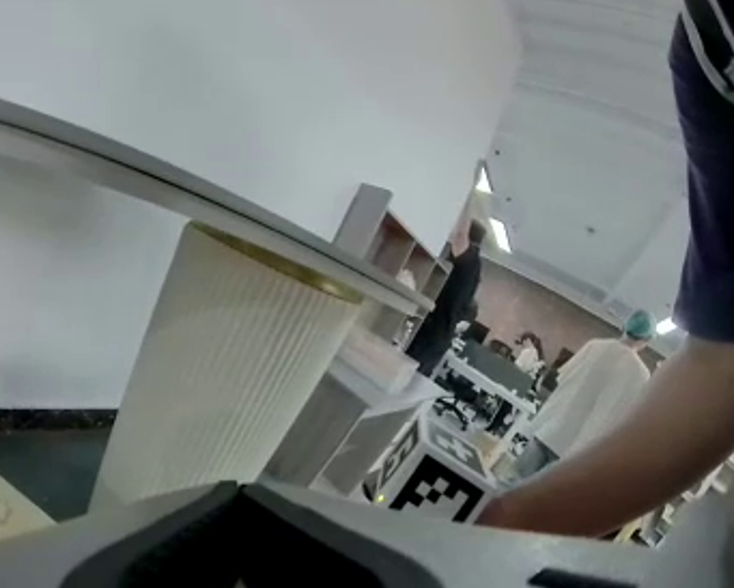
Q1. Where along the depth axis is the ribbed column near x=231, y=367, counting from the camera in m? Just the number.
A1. 0.381

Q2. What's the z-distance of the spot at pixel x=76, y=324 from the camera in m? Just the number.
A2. 0.552

